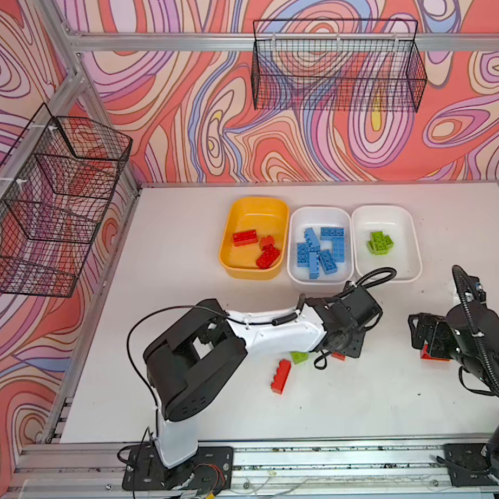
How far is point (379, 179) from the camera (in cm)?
129.2
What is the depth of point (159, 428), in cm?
57.6
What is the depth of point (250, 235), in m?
1.082
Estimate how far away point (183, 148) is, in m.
1.185
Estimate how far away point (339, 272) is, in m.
1.040
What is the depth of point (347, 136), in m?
1.167
